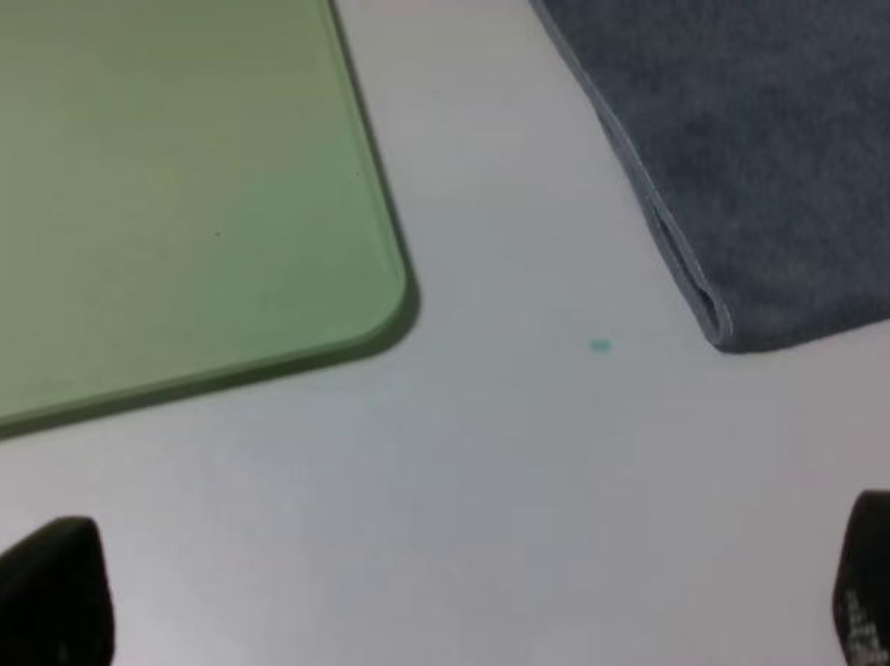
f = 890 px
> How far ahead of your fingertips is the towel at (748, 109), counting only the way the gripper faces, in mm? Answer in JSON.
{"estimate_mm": 392}
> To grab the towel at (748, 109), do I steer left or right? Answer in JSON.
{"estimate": "right"}
